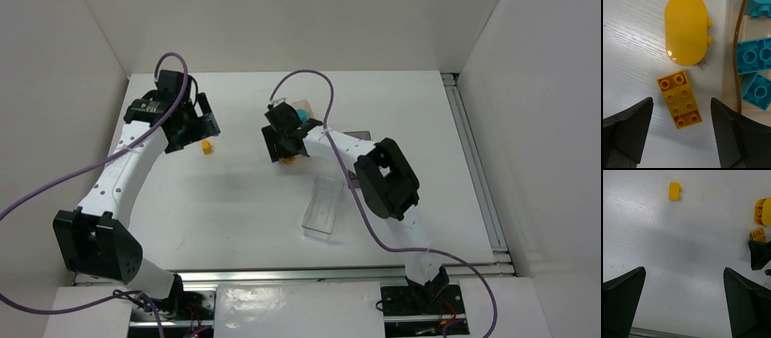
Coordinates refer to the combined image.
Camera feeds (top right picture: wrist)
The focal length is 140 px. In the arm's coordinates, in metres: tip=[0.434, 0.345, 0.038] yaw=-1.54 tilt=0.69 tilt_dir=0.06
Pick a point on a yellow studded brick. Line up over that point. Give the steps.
Yellow studded brick: pixel (679, 100)
Going straight down, the gripper lands at: (681, 100)
Gap right in the image ≈ -0.002 m
Gap up in the image ≈ 0.000 m
Image right, in the arm's axes = (cos(yaw), sin(yaw)) = (cos(-1.54), sin(-1.54)) = (0.031, -1.000)
Image up, in the arm's axes = (-sin(yaw), cos(yaw)) = (1.000, 0.031)
Move = gap right × image right + gap up × image up = -0.002 × (0.031, -1.000) + 0.000 × (1.000, 0.031) = (0.000, 0.002) m
New position = tip + move = (0.434, 0.345) + (0.000, 0.002) = (0.434, 0.347) m
Distance to move = √(0.000² + 0.002²) = 0.002 m
Lined up to begin with (within 0.02 m)? 0.002 < 0.02, so yes
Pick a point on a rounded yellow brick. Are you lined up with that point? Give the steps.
Rounded yellow brick: pixel (686, 32)
Going straight down, the gripper lands at: (681, 100)
Gap right in the image ≈ 0.006 m
Gap up in the image ≈ 0.068 m
Image right, in the arm's axes = (cos(yaw), sin(yaw)) = (cos(-1.54), sin(-1.54)) = (0.031, -1.000)
Image up, in the arm's axes = (-sin(yaw), cos(yaw)) = (1.000, 0.031)
Move = gap right × image right + gap up × image up = 0.006 × (0.031, -1.000) + 0.068 × (1.000, 0.031) = (0.068, -0.004) m
New position = tip + move = (0.434, 0.345) + (0.068, -0.004) = (0.502, 0.341) m
Distance to move = √(0.068² + (-0.004)²) = 0.068 m
Lined up (within 0.02 m)? 0.068 ≥ 0.02, so no
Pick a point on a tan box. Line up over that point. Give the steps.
Tan box: pixel (730, 73)
Going straight down, the gripper lands at: (681, 100)
Gap right in the image ≈ 0.057 m
Gap up in the image ≈ 0.027 m
Image right, in the arm's axes = (cos(yaw), sin(yaw)) = (cos(-1.54), sin(-1.54)) = (0.031, -1.000)
Image up, in the arm's axes = (-sin(yaw), cos(yaw)) = (1.000, 0.031)
Move = gap right × image right + gap up × image up = 0.057 × (0.031, -1.000) + 0.027 × (1.000, 0.031) = (0.029, -0.056) m
New position = tip + move = (0.434, 0.345) + (0.029, -0.056) = (0.463, 0.289) m
Distance to move = √(0.029² + (-0.056)²) = 0.063 m
Lined up to begin with (within 0.02 m)? 0.063 ≥ 0.02, so no
